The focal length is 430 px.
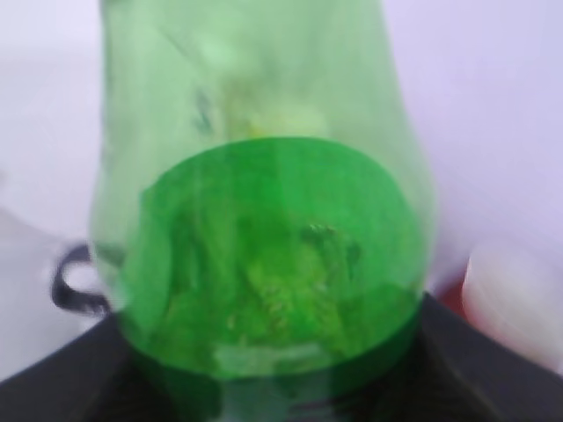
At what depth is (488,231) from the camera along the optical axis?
36.8cm

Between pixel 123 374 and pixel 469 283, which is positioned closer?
pixel 123 374

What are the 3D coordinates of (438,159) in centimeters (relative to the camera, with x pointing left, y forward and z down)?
(-13.7, 38.2, -3.1)

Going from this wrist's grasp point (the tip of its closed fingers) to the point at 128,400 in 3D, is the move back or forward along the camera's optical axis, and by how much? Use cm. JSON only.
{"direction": "back", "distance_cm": 5.0}

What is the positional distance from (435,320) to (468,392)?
0.077 feet

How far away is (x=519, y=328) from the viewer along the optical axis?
0.319 meters

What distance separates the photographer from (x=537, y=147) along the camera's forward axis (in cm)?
32.4

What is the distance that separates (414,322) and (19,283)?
1.000 ft

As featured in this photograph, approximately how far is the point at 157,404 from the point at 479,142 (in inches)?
13.22

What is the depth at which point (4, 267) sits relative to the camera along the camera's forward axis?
0.309m

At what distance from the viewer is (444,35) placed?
13.61 inches

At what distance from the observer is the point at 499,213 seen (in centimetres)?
35.8

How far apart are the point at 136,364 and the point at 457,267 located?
1.226 feet

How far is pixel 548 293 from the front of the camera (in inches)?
13.03

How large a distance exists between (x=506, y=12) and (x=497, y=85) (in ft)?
0.168

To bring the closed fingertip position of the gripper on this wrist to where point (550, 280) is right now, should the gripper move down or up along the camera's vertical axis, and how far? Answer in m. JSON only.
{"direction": "down", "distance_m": 0.041}

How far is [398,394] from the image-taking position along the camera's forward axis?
0.285 ft

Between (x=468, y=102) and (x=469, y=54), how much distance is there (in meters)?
0.037

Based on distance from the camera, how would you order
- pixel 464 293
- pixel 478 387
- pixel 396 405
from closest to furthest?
pixel 478 387 → pixel 396 405 → pixel 464 293

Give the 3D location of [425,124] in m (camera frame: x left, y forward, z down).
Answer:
(-0.125, 0.381, -0.062)

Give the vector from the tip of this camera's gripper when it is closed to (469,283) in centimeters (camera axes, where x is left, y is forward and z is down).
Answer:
(-13.7, 19.8, 4.0)

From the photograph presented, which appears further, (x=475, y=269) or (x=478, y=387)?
(x=475, y=269)

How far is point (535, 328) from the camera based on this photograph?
1.021 ft

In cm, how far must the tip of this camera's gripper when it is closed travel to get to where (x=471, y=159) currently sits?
29.3

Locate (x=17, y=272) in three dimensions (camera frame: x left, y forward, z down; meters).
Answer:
(0.188, 0.308, 0.055)

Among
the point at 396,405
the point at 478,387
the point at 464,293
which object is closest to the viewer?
the point at 478,387

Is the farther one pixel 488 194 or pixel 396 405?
pixel 488 194
